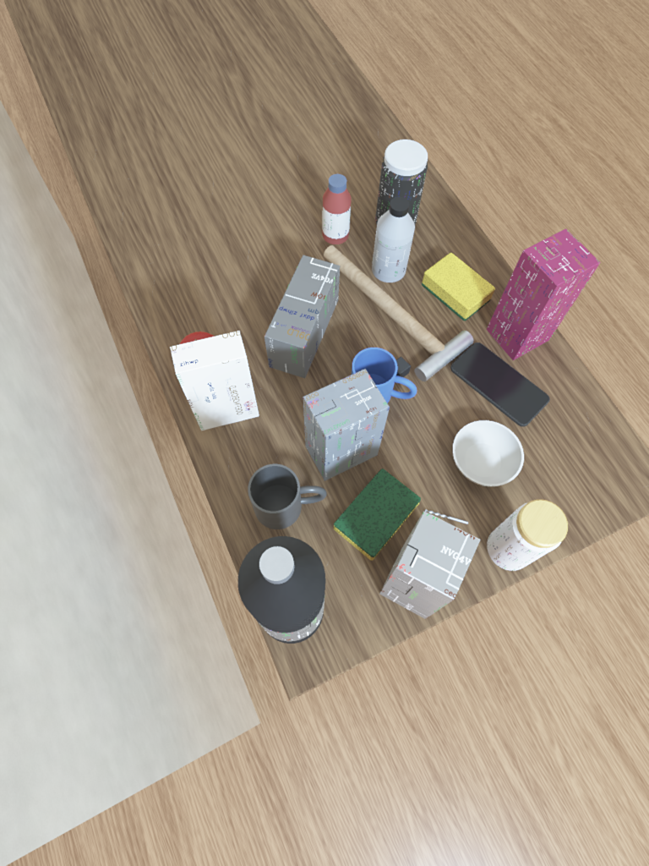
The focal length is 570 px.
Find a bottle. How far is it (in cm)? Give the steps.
Location: (393, 242)
Edges: (375, 237), (411, 242)
Size in pixels = √((411 - 375)² + (242 - 237)²) = 36 px
Real size ≈ 5.9 cm
Depth = focal length · real size / size in pixels = 570 · 5.9 / 36 = 93.4 cm
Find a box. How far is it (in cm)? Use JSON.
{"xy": [344, 424], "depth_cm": 72.0}
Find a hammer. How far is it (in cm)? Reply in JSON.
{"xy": [403, 319], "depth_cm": 95.6}
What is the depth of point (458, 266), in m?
0.988
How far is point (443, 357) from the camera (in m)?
0.924
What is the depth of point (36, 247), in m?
1.163
